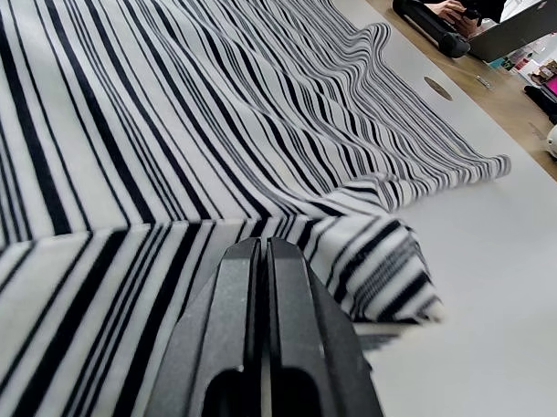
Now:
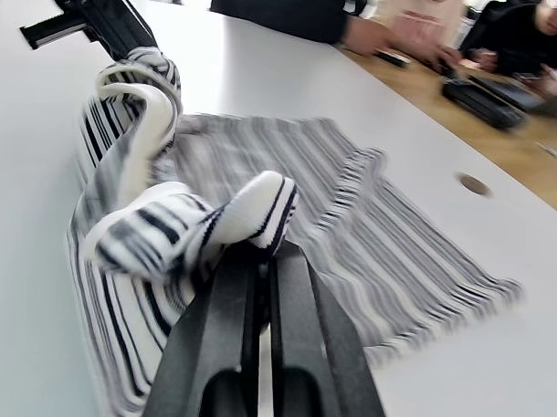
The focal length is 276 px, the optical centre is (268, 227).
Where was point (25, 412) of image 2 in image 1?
out of view
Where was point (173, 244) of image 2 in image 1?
moved
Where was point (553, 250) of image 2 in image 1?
[504, 149]
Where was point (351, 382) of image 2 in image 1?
on the gripper
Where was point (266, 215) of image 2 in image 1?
moved
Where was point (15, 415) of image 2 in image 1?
out of view
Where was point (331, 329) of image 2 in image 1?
on the gripper
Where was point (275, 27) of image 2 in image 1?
out of view
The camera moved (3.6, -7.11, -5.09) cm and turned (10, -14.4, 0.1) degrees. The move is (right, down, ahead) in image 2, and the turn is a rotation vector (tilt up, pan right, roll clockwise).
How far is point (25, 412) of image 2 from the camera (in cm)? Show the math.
Same point in image 1: out of view, so can't triangulate
Estimated depth: about 12.5 cm
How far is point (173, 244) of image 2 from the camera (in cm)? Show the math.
Same point in image 1: it moved, so can't triangulate
Estimated depth: about 7.7 cm
